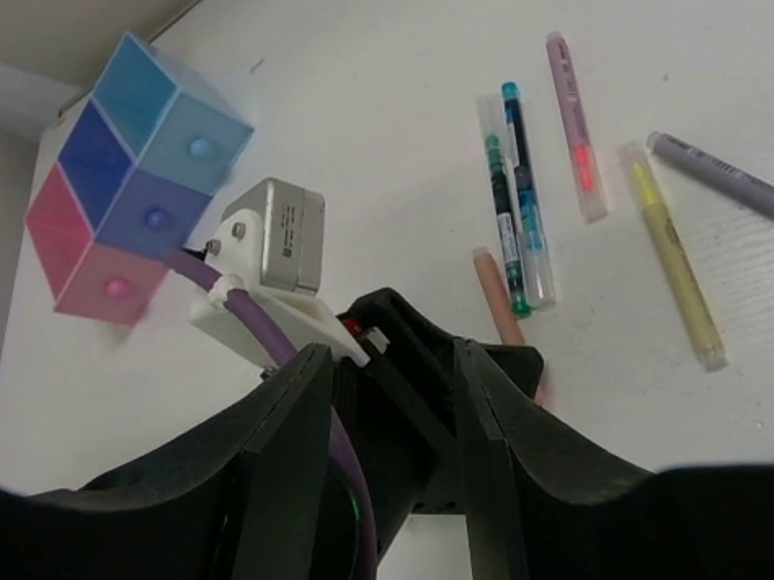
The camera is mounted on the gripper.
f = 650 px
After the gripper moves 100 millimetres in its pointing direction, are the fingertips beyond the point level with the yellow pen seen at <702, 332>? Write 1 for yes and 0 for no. 1
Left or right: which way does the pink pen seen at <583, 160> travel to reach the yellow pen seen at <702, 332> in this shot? right
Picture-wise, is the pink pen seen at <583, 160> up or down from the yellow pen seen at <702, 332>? up
